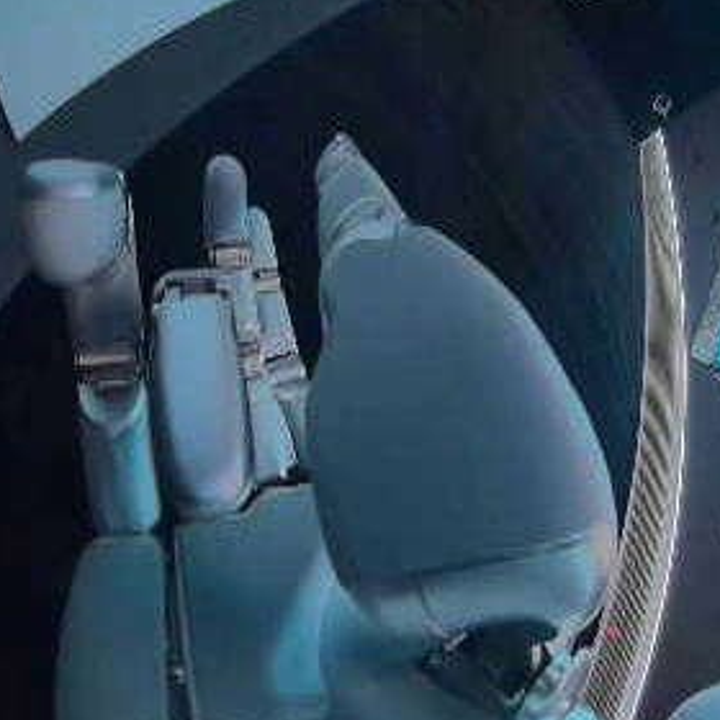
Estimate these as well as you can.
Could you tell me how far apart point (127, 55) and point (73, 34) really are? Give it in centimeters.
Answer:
about 5.1 cm
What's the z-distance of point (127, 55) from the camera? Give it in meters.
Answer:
about 0.153 m
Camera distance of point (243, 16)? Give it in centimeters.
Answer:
about 21.3 cm
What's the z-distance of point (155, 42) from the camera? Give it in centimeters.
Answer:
about 16.9 cm
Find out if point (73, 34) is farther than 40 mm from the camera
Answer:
yes
